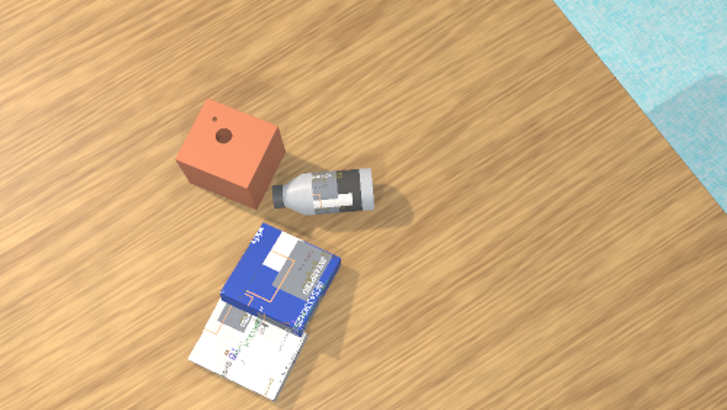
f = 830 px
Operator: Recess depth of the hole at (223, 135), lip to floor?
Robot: 2 centimetres
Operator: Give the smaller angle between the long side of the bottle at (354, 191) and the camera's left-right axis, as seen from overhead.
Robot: 5°
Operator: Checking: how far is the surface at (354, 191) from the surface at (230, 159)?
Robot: 16 centimetres
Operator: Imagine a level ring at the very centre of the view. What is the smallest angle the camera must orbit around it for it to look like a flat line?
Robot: 70°
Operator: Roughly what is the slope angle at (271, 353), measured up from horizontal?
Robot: 0°
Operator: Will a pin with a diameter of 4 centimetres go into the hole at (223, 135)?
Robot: no
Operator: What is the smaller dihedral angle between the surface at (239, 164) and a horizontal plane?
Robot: 0°
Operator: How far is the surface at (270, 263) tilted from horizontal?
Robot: 12°
